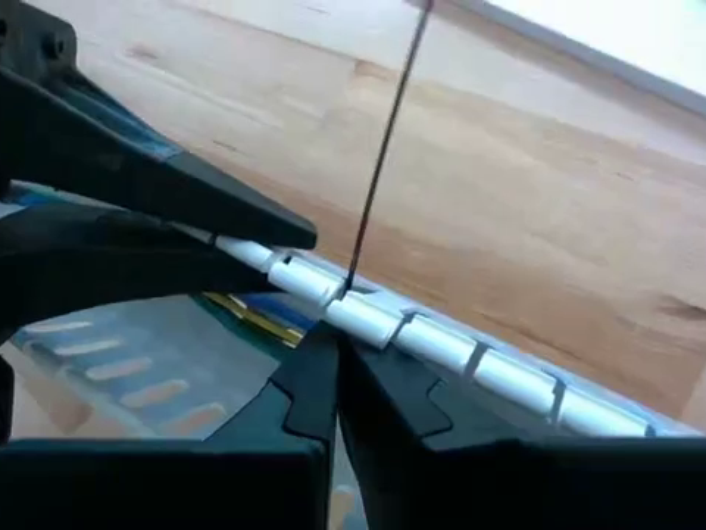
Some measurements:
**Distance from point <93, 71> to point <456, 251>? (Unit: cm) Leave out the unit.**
20.9

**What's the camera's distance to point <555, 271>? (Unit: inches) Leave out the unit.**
6.6

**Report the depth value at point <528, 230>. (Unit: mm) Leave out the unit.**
175

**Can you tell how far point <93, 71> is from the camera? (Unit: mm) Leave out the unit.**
239

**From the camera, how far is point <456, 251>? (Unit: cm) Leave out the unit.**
17.6

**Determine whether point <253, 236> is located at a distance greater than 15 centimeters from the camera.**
no

